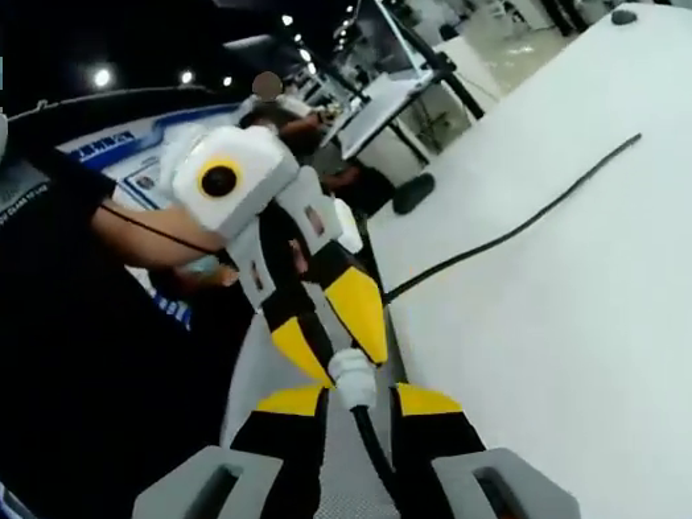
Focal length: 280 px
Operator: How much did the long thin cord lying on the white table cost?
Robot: The photo can't show what the cord cost, so I can't tell.
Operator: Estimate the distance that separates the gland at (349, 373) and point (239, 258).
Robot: 116 mm
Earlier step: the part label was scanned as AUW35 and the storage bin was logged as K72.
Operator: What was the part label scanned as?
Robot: It was AUW35.
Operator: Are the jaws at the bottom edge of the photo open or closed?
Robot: The jaws at the bottom edge are open, with a gap between them.
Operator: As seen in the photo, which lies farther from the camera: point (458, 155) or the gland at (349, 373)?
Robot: point (458, 155)
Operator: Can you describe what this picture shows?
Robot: Yellow-tipped grippers are near a white fitting with a black cable beside a white table, with a person in dark clothing on the left and more of the room behind.
